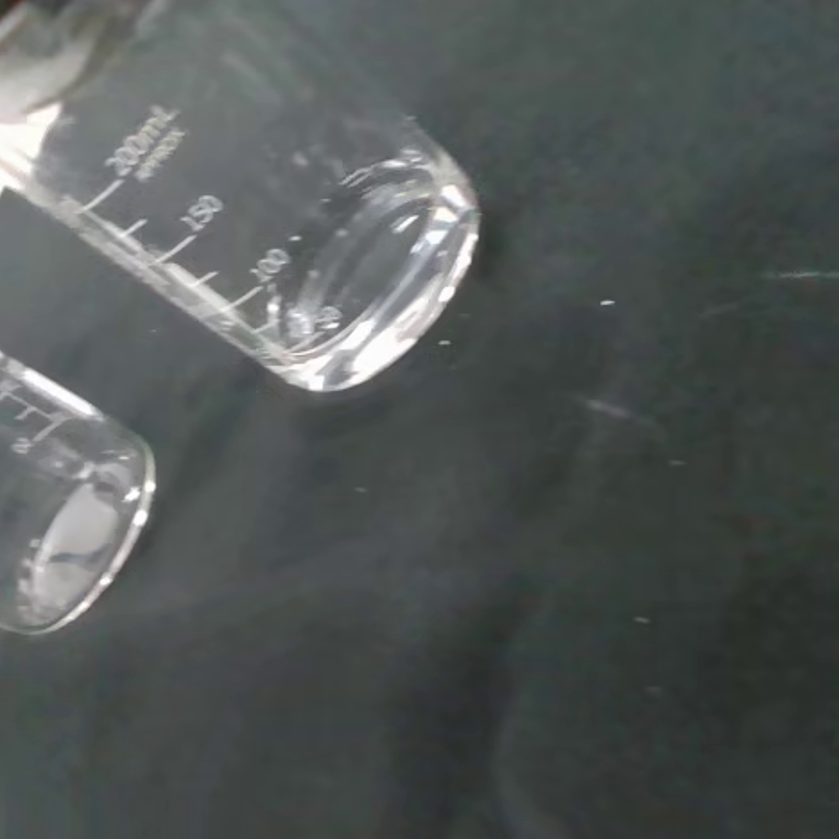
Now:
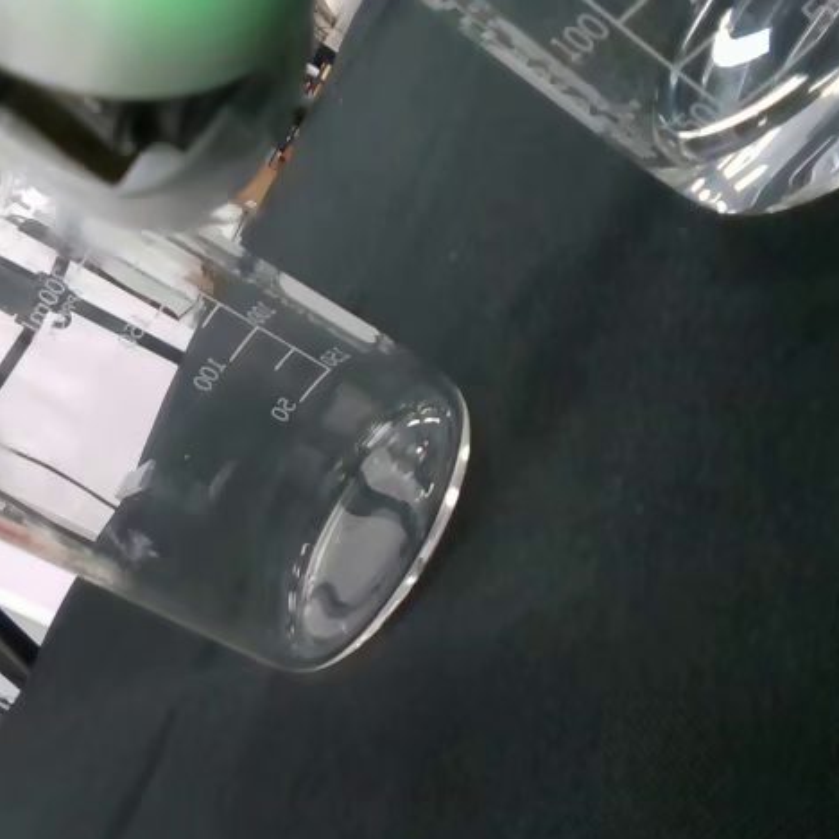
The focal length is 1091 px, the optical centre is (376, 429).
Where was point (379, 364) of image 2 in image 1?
[93, 426]
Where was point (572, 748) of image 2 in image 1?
[182, 687]
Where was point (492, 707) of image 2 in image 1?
[145, 663]
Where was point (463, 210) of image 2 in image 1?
hidden
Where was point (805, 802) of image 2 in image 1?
[269, 713]
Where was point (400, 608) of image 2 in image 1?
[97, 596]
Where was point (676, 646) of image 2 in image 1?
[235, 635]
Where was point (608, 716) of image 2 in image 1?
[200, 670]
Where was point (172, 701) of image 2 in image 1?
out of view
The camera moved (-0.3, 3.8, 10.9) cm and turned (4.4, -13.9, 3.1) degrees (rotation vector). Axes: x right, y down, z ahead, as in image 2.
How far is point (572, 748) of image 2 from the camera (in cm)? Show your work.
Same point in image 1: (182, 687)
Lens distortion: small
Corrected for the turn = (182, 687) rotated by (-4.4, 13.9, -3.1) degrees = (464, 777)
Disparity in x = 464 - 572 = -108 px
Pixels from centre = 464 - 376 = 88 px
Depth = (focal length × move right - pixels from centre × move ahead) / disparity = (1091 × (-0.3) - 88 × 10.9) / (-108) = (-327.3 - 959.2) / (-108) = -1286.5 / (-108) = 11.9 cm
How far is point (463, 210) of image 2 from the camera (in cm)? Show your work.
Same point in image 1: hidden, so can't triangulate
Depth ≈ 26.6 cm
